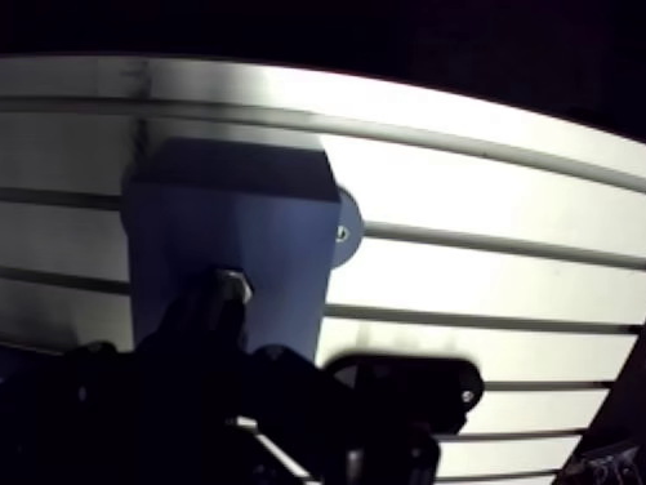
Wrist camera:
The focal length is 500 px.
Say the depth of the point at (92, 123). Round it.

It's about 0.21 m away.

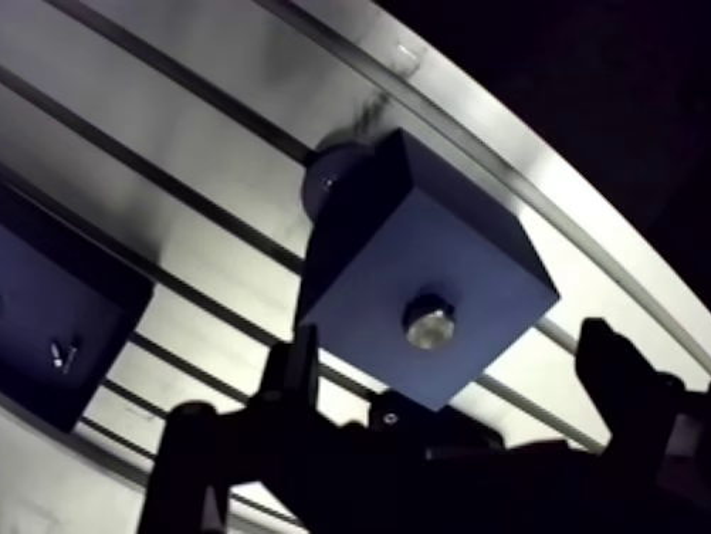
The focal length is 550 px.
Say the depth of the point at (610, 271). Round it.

It's about 0.28 m away.

